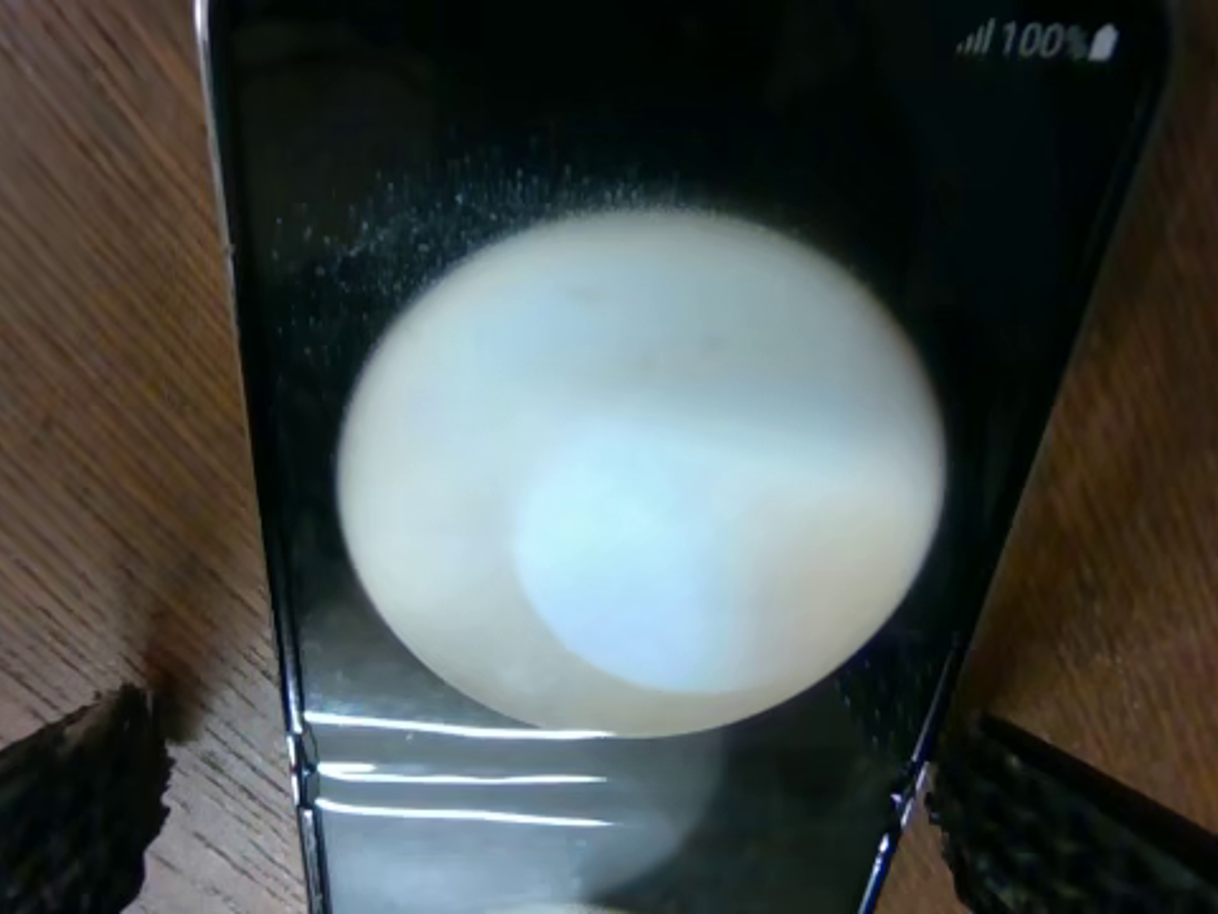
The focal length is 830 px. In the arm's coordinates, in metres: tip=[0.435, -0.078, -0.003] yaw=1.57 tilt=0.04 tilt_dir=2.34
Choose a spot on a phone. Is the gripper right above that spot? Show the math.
Phone: pixel (907, 128)
Going straight down, the gripper lands at: (559, 741)
Offset right in the picture: about 0.029 m
Offset up in the picture: about 0.067 m
Picture right, in the arm's axes = (cos(yaw), sin(yaw)) = (cos(1.57), sin(1.57)) = (0.001, 1.000)
Picture up, in the arm's axes = (-sin(yaw), cos(yaw)) = (-1.000, 0.001)
Move = offset right * picture right + offset up * picture up = 0.029 * (0.001, 1.000) + 0.067 * (-1.000, 0.001) = (-0.067, 0.029) m
Target = tip + move = (0.435, -0.078) + (-0.067, 0.029) = (0.368, -0.049) m
Length of the move = sqrt((-0.067)^2 + 0.029^2) = 0.073 m
Lined up (within 0.02 m)? 0.073 >= 0.02, so no
